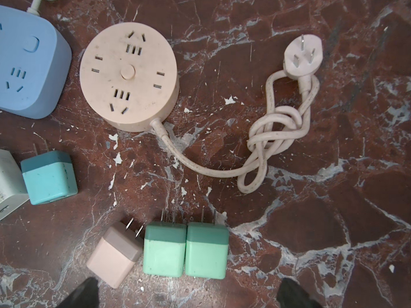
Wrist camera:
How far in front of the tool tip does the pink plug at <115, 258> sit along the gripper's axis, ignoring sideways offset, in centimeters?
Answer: Roughly 7.6cm.
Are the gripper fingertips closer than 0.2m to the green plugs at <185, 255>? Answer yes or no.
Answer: Yes.
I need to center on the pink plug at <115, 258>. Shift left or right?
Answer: I'd say left.
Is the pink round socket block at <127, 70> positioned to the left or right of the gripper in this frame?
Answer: left
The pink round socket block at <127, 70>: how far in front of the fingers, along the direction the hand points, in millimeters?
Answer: About 162mm along the axis.
